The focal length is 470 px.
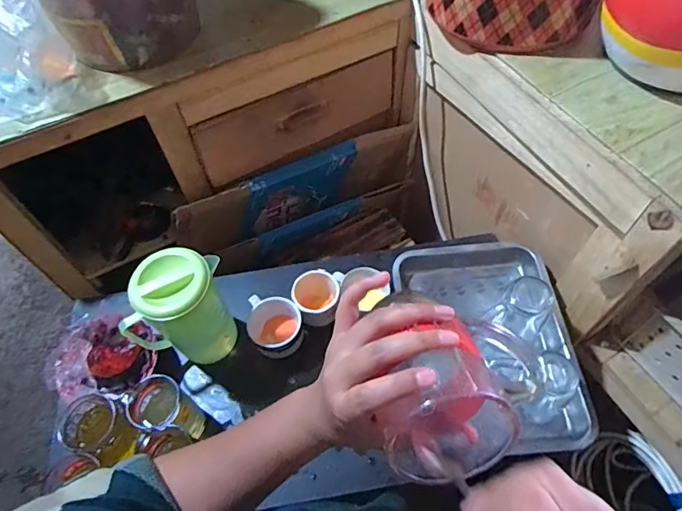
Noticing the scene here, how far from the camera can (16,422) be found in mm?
1647

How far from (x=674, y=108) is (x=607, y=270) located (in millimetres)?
240

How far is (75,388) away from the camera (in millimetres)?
753

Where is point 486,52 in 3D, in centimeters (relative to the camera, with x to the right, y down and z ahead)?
(22.3, -31.2, 72.5)

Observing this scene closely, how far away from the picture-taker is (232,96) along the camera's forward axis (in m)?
0.794

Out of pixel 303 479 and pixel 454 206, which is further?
pixel 454 206

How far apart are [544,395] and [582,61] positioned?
0.507 meters

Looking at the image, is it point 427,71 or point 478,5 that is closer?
point 478,5

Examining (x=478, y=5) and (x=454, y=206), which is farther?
(x=454, y=206)

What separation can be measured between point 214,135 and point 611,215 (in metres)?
0.642

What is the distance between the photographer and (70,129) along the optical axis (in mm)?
705

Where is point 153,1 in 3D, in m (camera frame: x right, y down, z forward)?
(-0.273, -0.370, 0.686)

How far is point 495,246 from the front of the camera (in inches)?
33.58

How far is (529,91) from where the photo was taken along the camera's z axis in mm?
677

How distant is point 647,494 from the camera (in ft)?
3.071

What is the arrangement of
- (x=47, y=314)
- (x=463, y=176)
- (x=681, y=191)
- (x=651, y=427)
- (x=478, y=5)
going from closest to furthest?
1. (x=681, y=191)
2. (x=478, y=5)
3. (x=651, y=427)
4. (x=463, y=176)
5. (x=47, y=314)

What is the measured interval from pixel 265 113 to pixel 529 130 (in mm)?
444

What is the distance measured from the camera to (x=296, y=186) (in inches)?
38.93

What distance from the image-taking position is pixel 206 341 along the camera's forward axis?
29.24 inches

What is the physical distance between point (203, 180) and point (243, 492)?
63.6cm

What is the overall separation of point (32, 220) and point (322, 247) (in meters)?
0.556

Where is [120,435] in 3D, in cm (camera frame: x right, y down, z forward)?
(-30.1, 24.6, 64.6)

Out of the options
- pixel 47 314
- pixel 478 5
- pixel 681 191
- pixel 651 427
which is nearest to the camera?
pixel 681 191
